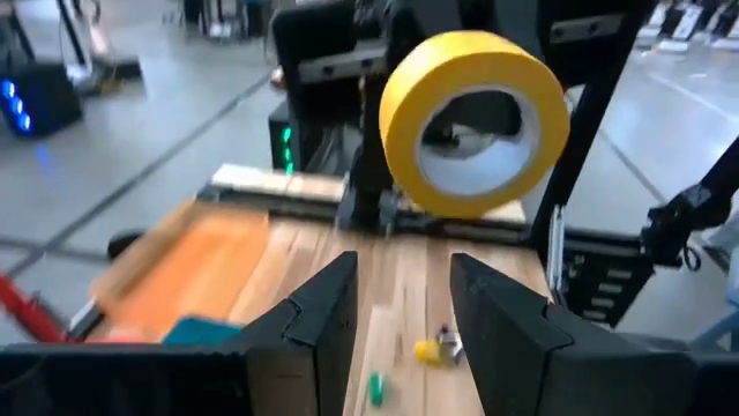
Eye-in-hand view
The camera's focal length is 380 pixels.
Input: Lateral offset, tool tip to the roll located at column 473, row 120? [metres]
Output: 0.033 right
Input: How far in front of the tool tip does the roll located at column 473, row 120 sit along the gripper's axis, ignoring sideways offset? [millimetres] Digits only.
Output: 65
